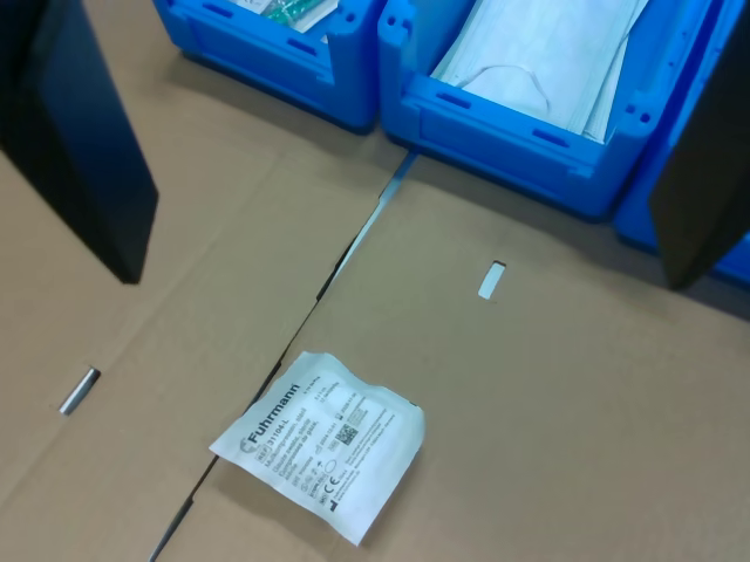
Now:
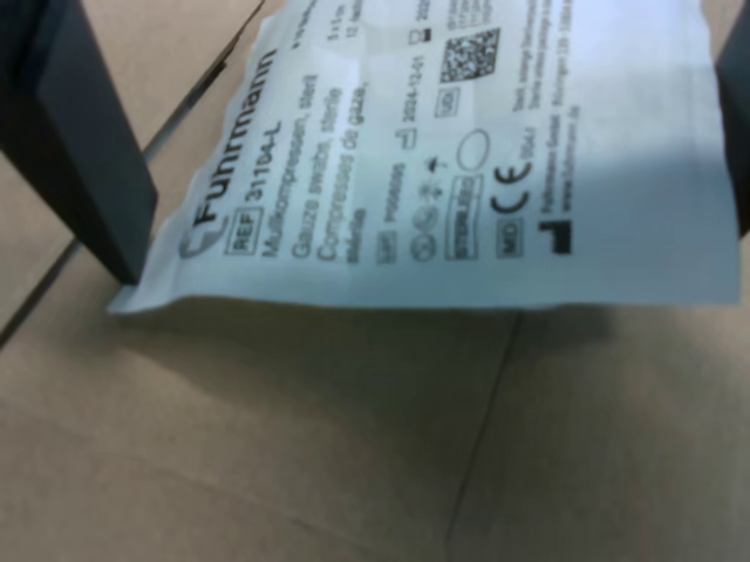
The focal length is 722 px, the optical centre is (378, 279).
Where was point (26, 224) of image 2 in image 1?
[209, 436]
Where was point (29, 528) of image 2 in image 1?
[212, 544]
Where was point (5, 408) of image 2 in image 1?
[205, 505]
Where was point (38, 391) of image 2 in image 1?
[214, 500]
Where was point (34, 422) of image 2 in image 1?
[213, 510]
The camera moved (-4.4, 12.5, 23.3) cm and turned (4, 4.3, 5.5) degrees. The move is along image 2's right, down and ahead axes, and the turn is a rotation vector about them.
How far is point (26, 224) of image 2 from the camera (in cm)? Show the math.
Same point in image 1: (209, 436)
Lens distortion: small
Corrected for the turn = (209, 436) rotated by (-4, -4.3, -5.5) degrees = (166, 512)
Shift in y = 512 - 224 = 288 px
Pixels from centre = 512 - 279 = 233 px
Depth = (focal length × move down - pixels from centre × move ahead) / shift = (722 × 12.5 - 233 × 23.3) / 288 = (9025 - 5428.9) / 288 = 3596.1 / 288 = 12.5 cm
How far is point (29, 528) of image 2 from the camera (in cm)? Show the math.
Same point in image 1: (212, 544)
Lens distortion: small
Corrected for the turn = (212, 544) rotated by (-4, -4.3, -5.5) degrees = (178, 627)
Shift in x = 178 - 29 = 149 px
Pixels from centre = 178 - 378 = -200 px
Depth = (focal length × move right - pixels from centre × move ahead) / shift = (722 × (-4.4) - (-200) × 23.3) / 149 = (-3176.8 - (-4660)) / 149 = 1483.2 / 149 = 10.0 cm
